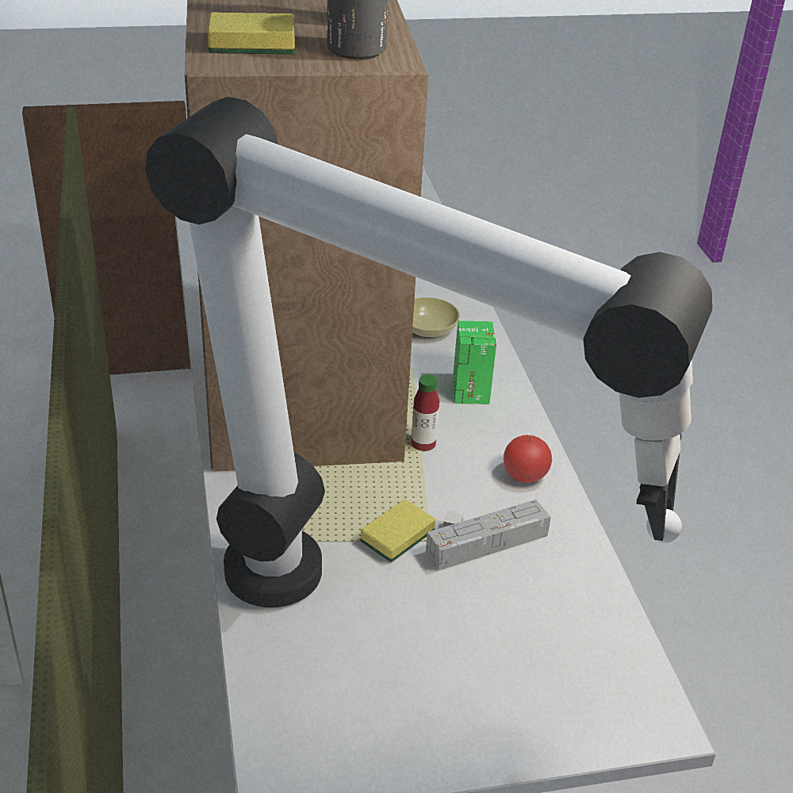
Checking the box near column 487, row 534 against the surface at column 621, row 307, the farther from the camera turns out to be the box near column 487, row 534.
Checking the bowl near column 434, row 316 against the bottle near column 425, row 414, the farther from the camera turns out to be the bowl.
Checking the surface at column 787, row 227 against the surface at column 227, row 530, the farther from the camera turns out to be the surface at column 787, row 227.
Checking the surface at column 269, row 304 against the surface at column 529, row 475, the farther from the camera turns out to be the surface at column 529, row 475.
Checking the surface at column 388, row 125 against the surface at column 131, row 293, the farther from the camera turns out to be the surface at column 131, row 293.
